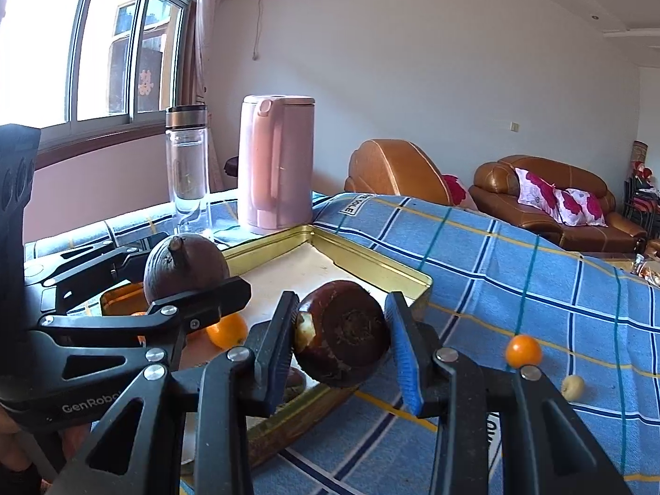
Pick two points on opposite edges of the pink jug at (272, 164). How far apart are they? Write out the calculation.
Physical size ≈ 12.3 cm
Endpoints: (239, 164), (312, 166)
Apparent size = √((312 − 239)² + (166 − 164)²) = 73 px
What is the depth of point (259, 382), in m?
0.069
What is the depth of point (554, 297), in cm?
29.3
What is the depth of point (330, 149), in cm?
246.8
